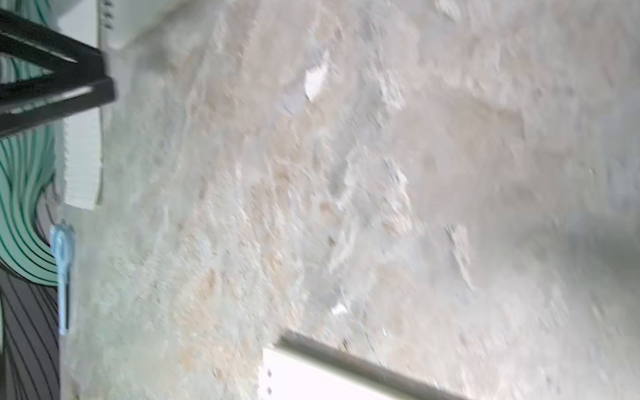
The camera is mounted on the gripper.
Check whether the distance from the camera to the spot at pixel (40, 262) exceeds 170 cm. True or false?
false
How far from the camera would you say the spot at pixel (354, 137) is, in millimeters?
207 mm
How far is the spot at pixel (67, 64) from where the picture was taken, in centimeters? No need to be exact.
30 cm
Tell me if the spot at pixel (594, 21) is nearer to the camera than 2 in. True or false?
false
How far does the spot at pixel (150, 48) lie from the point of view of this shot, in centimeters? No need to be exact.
42 cm
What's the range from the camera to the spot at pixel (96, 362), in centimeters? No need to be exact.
54 cm
